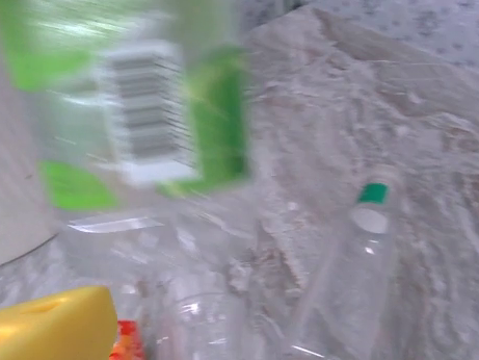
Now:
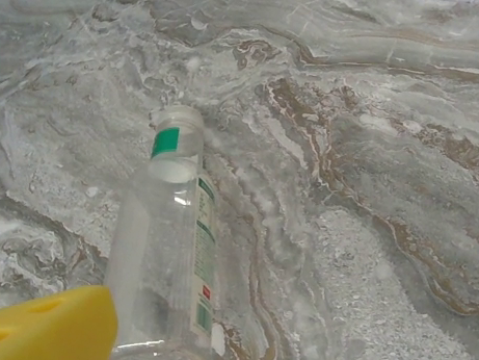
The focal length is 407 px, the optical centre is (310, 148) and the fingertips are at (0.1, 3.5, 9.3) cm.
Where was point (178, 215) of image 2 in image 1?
[359, 259]
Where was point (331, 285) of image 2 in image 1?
out of view
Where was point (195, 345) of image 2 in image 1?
out of view
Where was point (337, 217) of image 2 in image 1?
out of view
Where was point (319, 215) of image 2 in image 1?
out of view
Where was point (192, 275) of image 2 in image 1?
[358, 316]
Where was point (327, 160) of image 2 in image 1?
out of view
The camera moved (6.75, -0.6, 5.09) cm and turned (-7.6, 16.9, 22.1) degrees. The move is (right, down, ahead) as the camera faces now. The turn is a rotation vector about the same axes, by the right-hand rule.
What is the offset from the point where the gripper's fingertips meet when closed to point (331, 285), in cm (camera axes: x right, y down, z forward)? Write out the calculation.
Same point in image 1: out of view, so can't triangulate
Depth ≈ 28.7 cm
Right of the camera = (x - centre x) * depth / focal length = (331 - 310) * 28.7 / 407 = 1.5 cm
Down from the camera = (y - centre y) * depth / focal length = (285 - 148) * 28.7 / 407 = 9.7 cm
From the fingertips = (right, down, depth) - fingertips = (1.5, 9.7, 28.7) - (0.1, 3.5, 9.3) = (1.4, 6.2, 19.4) cm
Would closing now pinch that exact spot? no
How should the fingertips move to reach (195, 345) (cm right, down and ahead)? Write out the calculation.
Same point in image 1: out of view, so can't triangulate
Depth ≈ 23.3 cm
Right of the camera = (x - centre x) * depth / focal length = (195 - 310) * 23.3 / 407 = -6.6 cm
Down from the camera = (y - centre y) * depth / focal length = (345 - 148) * 23.3 / 407 = 11.3 cm
From the fingertips = (right, down, depth) - fingertips = (-6.6, 11.3, 23.3) - (0.1, 3.5, 9.3) = (-6.7, 7.8, 14.0) cm
Would closing now pinch that exact spot? no
